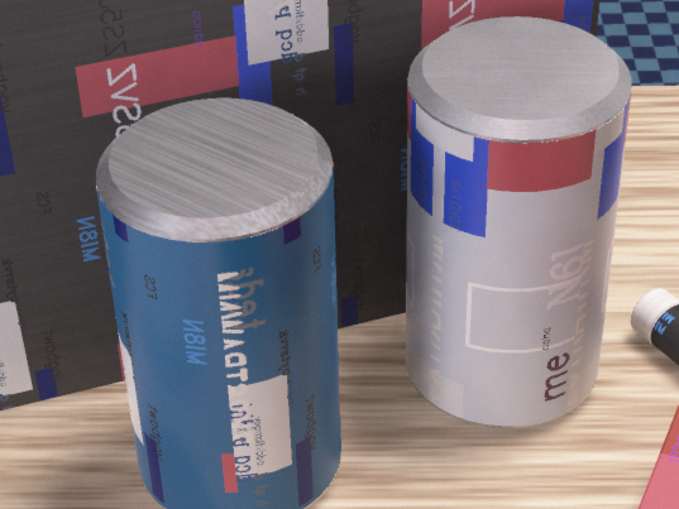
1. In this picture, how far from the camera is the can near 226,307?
About 421 mm.
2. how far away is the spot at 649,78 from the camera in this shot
About 2408 mm.
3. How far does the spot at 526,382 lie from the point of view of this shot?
About 497 mm.
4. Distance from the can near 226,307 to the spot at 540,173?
About 99 mm.
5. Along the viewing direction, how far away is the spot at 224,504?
About 469 mm.
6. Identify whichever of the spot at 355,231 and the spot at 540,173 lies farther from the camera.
The spot at 355,231.
